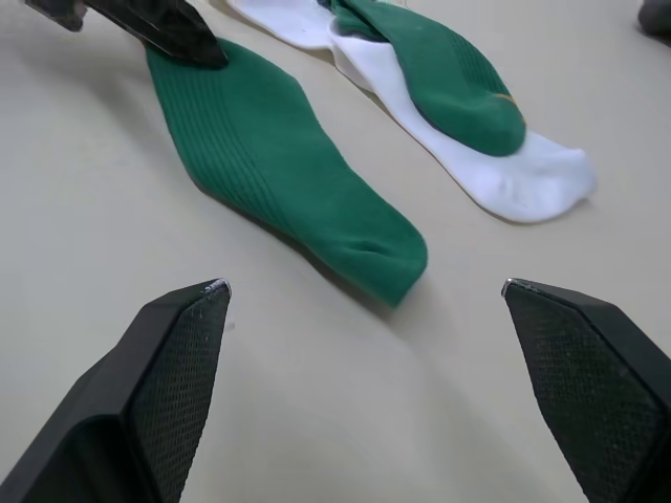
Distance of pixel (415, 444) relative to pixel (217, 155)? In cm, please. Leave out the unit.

15.6

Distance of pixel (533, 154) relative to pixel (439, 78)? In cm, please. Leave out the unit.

8.0

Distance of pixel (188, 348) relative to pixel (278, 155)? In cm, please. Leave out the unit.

15.0

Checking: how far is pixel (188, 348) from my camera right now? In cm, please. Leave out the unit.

7.5

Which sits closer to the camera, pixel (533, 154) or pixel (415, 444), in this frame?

pixel (415, 444)

